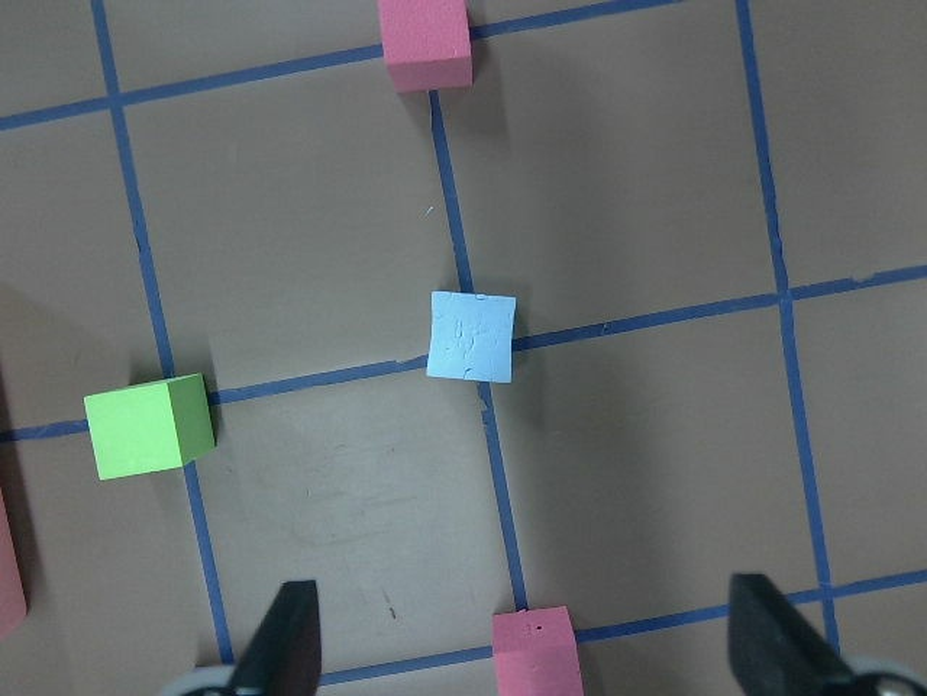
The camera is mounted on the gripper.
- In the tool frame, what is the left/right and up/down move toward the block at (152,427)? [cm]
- 23.5 centimetres to the left / 3.1 centimetres down.
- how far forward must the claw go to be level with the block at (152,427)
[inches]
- 12.1 inches.
